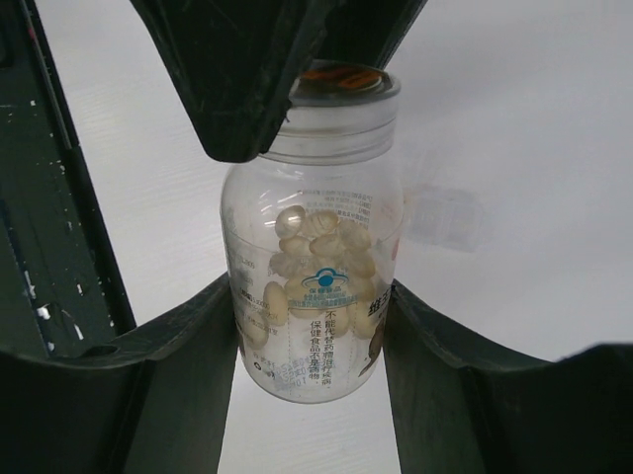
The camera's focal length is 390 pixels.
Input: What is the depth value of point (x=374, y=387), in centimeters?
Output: Approx. 33.4 cm.
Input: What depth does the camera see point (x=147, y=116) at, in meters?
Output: Approx. 0.319 m.
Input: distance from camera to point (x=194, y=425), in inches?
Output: Approx. 3.7 in.
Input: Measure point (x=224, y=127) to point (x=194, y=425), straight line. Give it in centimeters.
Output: Approx. 7.0 cm.
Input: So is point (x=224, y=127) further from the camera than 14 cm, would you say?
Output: No.
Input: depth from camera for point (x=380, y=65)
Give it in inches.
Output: Approx. 4.1 in.
